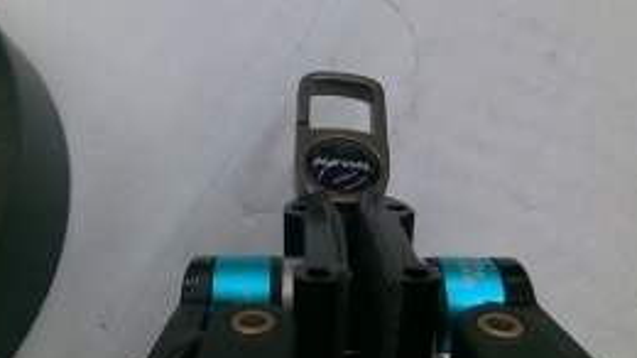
The small metal key tag at x=341, y=145 measures 2.0 centimeters across.
The z-distance from the camera to the small metal key tag at x=341, y=145 is 11.8 centimeters.
